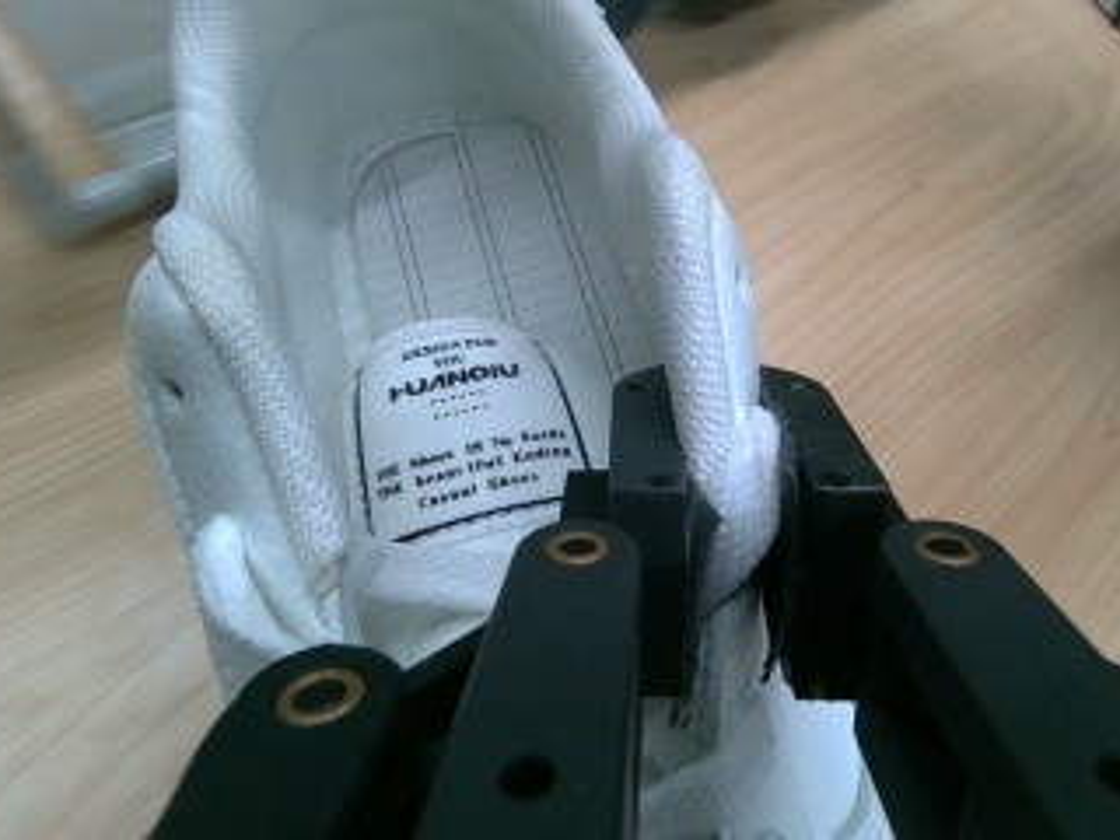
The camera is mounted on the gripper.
dist the printed insole label seen at column 463, row 435 to the white sneaker seen at column 449, row 250 ... 2 inches
camera range to the printed insole label seen at column 463, row 435 ... 5 inches
the white sneaker seen at column 449, row 250 depth from viewpoint ... 6 inches
